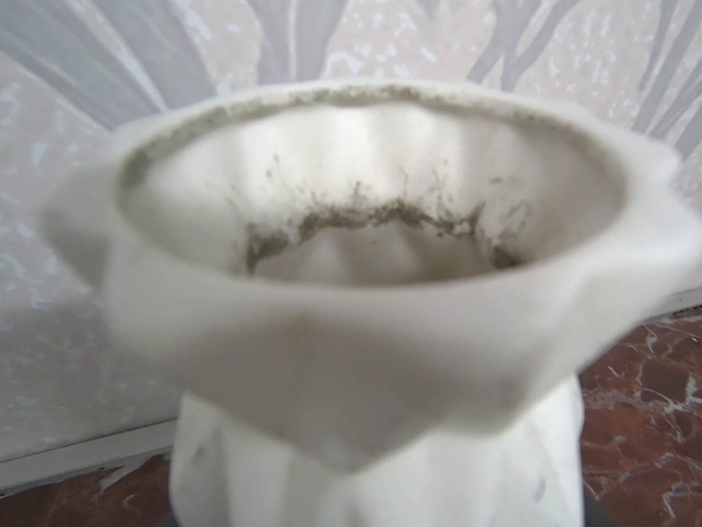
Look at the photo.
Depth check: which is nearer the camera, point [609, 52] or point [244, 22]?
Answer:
Point [244, 22], it seems.
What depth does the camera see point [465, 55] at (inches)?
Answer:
It's about 9.4 inches away.
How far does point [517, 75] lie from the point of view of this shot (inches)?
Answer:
It's about 9.9 inches away.
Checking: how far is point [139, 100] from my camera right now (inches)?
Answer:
I'd estimate 8.4 inches.
